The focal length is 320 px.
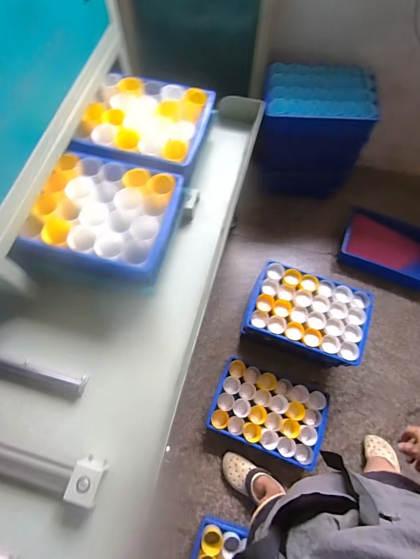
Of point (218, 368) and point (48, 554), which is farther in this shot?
point (218, 368)

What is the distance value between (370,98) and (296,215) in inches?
21.78

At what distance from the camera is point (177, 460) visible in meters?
1.17

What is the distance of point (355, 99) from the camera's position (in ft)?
3.91

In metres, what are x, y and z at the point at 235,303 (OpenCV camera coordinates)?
(0.112, 0.108, 1.435)

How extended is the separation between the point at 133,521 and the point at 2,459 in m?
0.36

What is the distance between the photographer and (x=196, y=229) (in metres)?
1.12

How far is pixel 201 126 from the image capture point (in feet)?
2.93

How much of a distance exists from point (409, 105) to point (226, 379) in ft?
4.79

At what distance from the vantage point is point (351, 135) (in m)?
1.32

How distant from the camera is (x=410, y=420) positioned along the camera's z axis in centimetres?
122.1

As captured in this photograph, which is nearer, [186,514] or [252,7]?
[186,514]

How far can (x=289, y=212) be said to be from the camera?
160.7 cm

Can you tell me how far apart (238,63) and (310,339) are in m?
1.17

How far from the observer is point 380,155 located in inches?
64.30

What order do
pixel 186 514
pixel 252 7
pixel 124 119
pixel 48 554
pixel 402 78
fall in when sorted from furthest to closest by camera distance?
1. pixel 402 78
2. pixel 252 7
3. pixel 186 514
4. pixel 124 119
5. pixel 48 554

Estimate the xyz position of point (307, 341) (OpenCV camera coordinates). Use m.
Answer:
(0.331, 0.212, 1.103)

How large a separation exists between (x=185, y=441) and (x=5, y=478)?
2.066 feet

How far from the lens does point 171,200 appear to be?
78.7cm

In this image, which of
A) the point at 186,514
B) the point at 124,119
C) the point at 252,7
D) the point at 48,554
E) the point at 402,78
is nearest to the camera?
the point at 48,554

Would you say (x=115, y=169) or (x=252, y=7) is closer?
(x=115, y=169)

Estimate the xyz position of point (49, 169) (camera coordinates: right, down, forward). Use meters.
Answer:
(-0.389, -0.267, 0.786)

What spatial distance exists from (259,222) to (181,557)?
1.37 m
